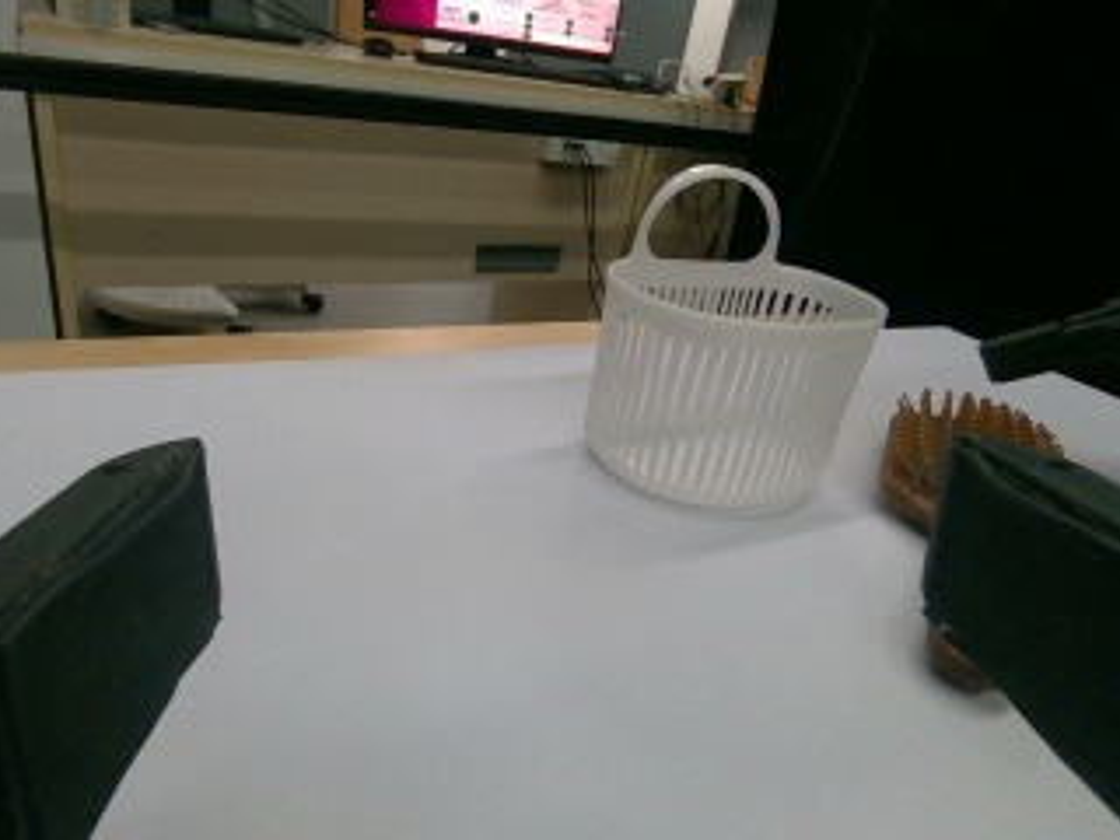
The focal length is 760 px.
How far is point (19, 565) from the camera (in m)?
0.062
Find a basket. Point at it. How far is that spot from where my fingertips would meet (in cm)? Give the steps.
Where the fingertips would meet: pixel (559, 463), depth ≈ 11.2 cm
Basket: pixel (733, 344), depth ≈ 30.6 cm
Forward = object depth - fingertip depth = 30.6 - 11.2 = 19.4 cm
Right of the fingertips ≈ 8.9 cm
Down from the fingertips ≈ -3.6 cm
Straight-line distance = sqrt(forward^2 + right^2 + down^2) = sqrt(19.4^2 + 8.9^2 + (-3.6)^2) = 21.6 cm
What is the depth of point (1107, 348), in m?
0.380
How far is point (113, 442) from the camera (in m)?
0.333
